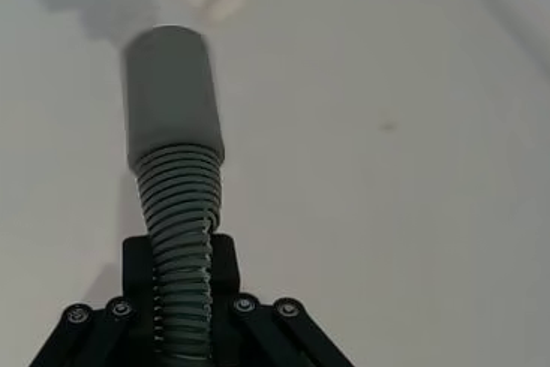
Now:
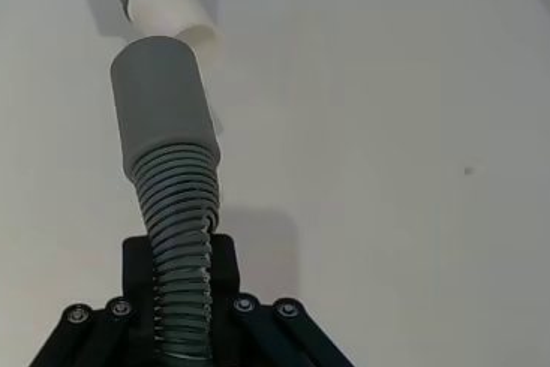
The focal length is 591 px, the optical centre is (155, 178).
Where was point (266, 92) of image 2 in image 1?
hidden
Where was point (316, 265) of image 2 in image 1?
hidden
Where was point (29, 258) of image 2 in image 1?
out of view
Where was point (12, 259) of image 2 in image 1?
out of view
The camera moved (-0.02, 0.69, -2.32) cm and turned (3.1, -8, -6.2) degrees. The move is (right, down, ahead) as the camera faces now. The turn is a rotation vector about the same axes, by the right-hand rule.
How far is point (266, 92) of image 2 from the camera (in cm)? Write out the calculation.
Match in image 1: hidden, so can't triangulate
Depth by eye ≈ 37.1 cm
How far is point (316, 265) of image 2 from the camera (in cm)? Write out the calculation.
Match in image 1: hidden, so can't triangulate
Depth by eye ≈ 31.5 cm
